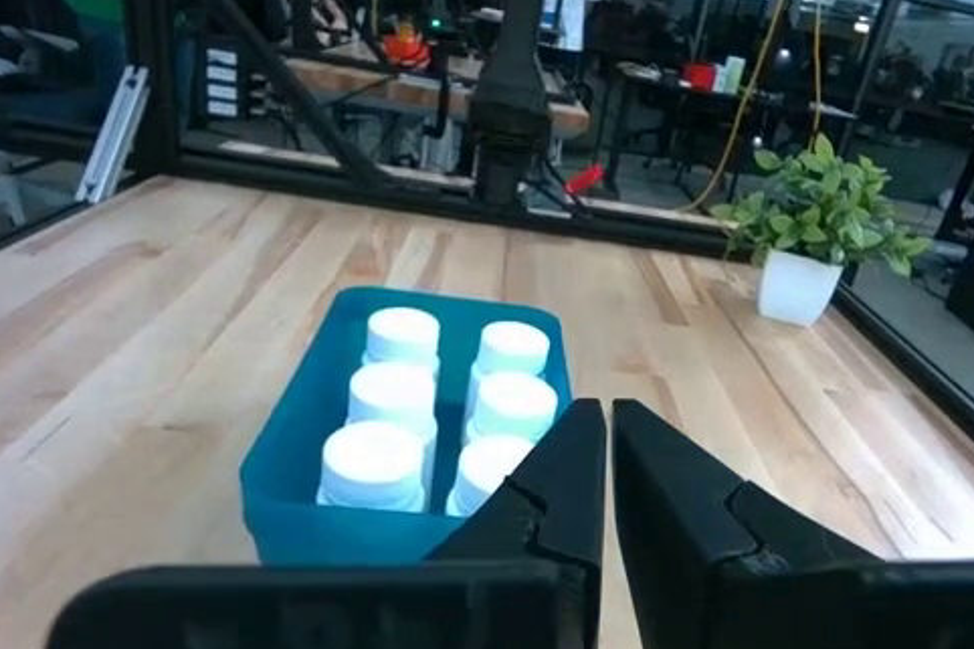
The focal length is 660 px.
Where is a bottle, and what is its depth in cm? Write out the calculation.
Position in the image: (370, 478)
Edge pixels: (322, 461), (421, 468)
Apparent size = sqrt((421 - 322)^2 + (468 - 461)^2) = 99 px
Physical size ≈ 3.3 cm
Depth = focal length * physical size / apparent size = 660 * 3.3 / 99 = 22.0 cm
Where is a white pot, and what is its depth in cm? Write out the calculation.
Position in the image: (797, 286)
Edge pixels: (763, 281), (829, 298)
Apparent size = sqrt((829 - 763)^2 + (298 - 281)^2) = 68 px
Physical size ≈ 6.0 cm
Depth = focal length * physical size / apparent size = 660 * 6.0 / 68 = 58.2 cm
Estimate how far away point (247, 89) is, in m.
1.66
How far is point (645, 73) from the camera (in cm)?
362.5
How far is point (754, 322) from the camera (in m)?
0.60
